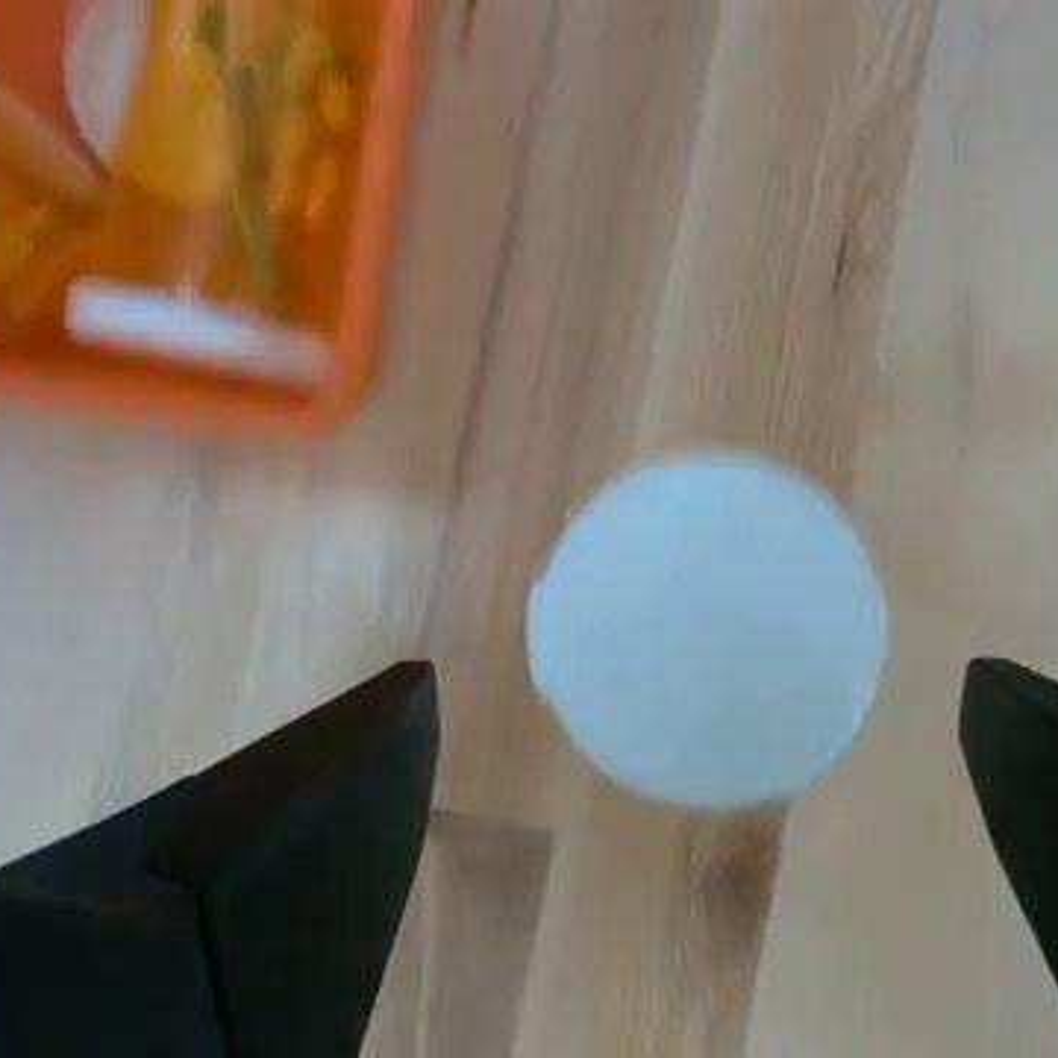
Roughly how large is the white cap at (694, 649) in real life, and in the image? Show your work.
Physical span ≈ 4.4 cm
Edge pixels: (588, 756), (837, 506)
Apparent span = √((837 − 588)² + (756 − 506)²) = 353 px
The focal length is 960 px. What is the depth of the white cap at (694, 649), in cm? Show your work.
Distance = focal length × physical span / apparent span = 960 × 4.4 / 353 = 12.0 cm
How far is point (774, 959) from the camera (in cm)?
18.4
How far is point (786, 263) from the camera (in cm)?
19.1
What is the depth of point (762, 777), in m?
0.120
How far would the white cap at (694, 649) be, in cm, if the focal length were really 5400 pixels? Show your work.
Distance = focal length × physical span / apparent span = 5400 × 4.4 / 353 = 67.3 cm
